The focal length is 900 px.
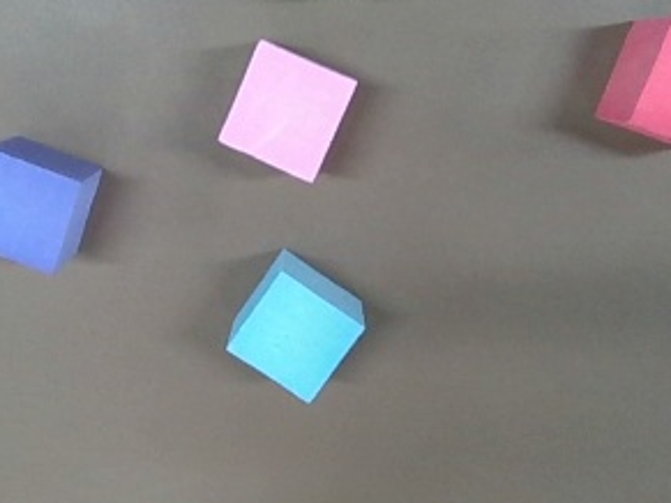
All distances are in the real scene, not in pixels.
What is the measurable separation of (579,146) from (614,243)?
6.7 cm

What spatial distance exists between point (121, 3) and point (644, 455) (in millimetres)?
454

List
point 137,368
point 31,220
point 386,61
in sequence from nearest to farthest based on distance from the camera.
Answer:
point 31,220 → point 386,61 → point 137,368

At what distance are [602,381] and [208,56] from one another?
0.334 m

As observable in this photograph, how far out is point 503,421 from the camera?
613mm

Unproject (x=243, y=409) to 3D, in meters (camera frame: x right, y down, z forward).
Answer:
(-0.064, 0.107, 0.604)

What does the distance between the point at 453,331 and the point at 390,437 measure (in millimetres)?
85

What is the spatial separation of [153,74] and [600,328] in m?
0.332

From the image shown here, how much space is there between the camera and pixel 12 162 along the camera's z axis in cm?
50.1

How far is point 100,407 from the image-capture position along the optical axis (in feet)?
1.966

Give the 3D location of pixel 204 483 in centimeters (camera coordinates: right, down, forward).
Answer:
(-9.2, 16.1, 61.5)

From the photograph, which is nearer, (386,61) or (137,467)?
(386,61)

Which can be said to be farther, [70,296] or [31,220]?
[70,296]

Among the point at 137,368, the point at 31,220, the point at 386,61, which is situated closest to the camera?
the point at 31,220

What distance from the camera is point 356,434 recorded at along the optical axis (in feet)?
2.005

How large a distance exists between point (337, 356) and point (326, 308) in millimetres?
30

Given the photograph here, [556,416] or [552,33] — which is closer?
[552,33]

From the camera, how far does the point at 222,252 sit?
0.578 meters

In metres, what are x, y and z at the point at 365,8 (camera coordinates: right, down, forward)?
(0.017, -0.148, 0.548)

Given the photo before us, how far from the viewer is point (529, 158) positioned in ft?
1.881

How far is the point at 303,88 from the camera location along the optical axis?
49.9cm

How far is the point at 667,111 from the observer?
510 millimetres

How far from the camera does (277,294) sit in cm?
52.5
